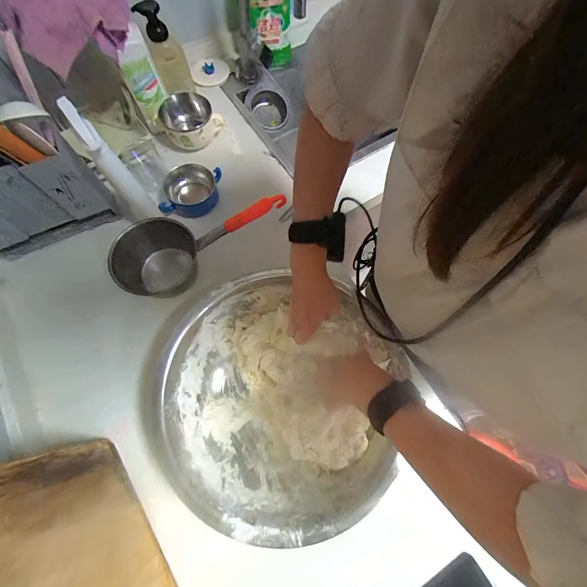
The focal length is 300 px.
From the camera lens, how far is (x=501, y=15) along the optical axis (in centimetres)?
15.6

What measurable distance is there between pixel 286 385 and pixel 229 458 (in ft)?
0.53

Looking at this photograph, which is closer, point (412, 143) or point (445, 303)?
point (412, 143)

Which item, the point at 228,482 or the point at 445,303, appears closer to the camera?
the point at 445,303

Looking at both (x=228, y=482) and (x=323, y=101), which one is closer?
(x=323, y=101)

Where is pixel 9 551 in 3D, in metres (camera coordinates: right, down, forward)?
(-0.283, 0.257, 0.297)

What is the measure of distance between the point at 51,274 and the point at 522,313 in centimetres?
84.1

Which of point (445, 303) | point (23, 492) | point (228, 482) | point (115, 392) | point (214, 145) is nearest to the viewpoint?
point (445, 303)

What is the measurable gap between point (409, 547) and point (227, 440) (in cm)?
36.2

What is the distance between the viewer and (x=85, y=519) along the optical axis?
1.269ft

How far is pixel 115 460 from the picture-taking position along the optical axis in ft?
1.62

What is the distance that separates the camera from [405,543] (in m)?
0.52

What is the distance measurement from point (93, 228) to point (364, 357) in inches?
25.24

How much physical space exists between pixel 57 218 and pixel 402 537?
0.90m

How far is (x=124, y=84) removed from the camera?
24.72 inches

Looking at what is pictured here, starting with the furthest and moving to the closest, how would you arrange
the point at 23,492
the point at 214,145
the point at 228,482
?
1. the point at 214,145
2. the point at 228,482
3. the point at 23,492

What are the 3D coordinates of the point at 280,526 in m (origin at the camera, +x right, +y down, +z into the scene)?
(-0.018, 0.311, 0.397)

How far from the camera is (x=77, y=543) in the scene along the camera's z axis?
0.36m

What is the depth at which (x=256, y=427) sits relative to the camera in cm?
53.0

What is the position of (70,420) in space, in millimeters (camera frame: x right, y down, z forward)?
(-429, 244, 572)

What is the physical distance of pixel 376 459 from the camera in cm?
43.6

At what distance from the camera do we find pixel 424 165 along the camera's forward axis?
0.752 feet

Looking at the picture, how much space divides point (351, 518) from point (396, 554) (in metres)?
0.21
